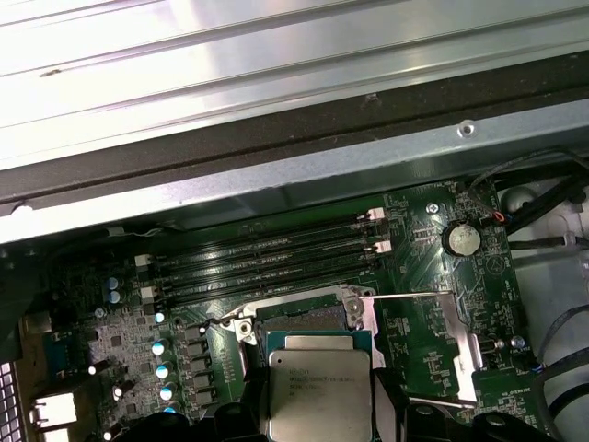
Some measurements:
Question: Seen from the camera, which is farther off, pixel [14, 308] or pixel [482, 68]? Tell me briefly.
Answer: It would be pixel [482, 68].

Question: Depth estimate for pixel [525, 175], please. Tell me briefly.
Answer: 9.8 inches or so.

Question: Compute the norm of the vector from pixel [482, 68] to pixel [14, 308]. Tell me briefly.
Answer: Straight line: 13.2 inches.

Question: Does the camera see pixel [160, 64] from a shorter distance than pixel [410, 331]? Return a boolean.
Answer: false

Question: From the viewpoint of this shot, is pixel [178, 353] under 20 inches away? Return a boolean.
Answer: true

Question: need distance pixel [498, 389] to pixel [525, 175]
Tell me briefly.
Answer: Estimated: 5.6 inches.

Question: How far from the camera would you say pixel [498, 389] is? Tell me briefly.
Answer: 9.1 inches or so.

